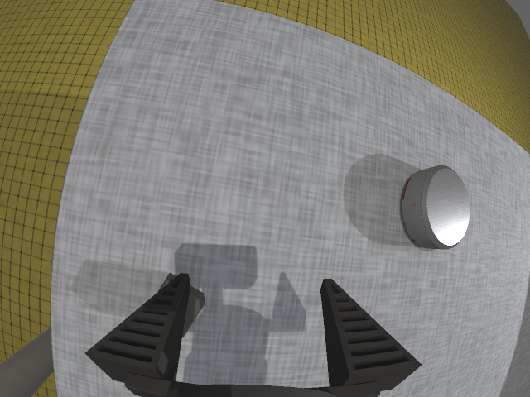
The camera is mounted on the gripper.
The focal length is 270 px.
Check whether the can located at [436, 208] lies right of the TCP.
yep
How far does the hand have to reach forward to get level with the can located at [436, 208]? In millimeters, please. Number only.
102
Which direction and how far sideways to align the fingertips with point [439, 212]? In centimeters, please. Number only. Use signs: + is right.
16.8
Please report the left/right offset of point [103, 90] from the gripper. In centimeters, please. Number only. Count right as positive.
-13.1
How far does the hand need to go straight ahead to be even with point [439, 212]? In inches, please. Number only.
4.0
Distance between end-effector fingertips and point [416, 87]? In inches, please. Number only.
11.9
